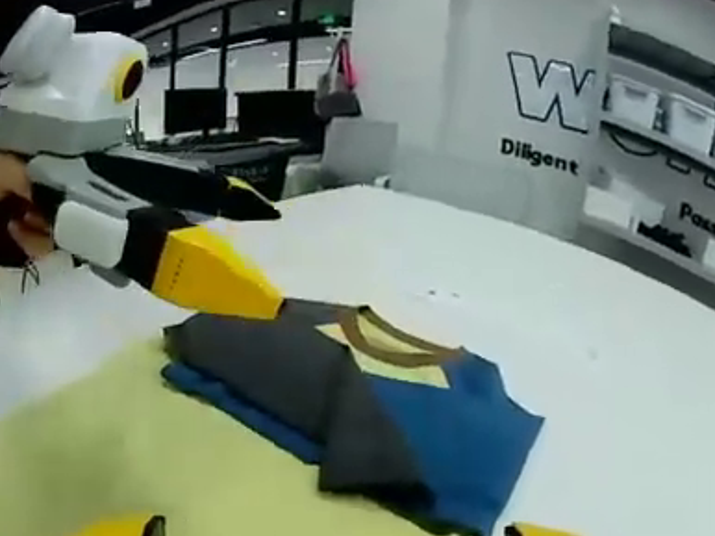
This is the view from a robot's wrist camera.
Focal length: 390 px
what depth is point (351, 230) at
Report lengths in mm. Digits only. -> 493
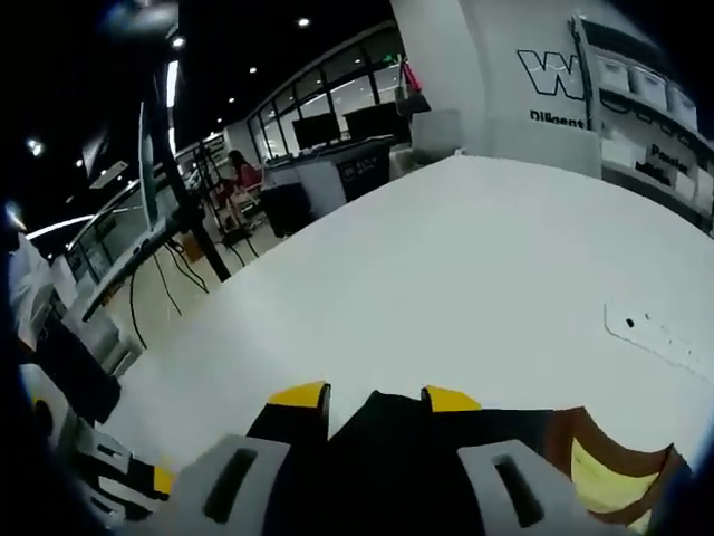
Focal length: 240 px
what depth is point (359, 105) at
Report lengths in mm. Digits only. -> 2855
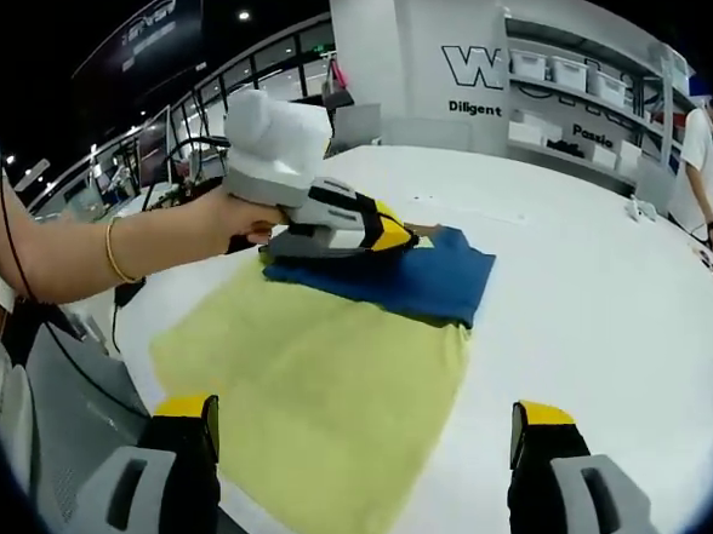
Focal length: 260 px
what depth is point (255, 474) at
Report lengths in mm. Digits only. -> 147
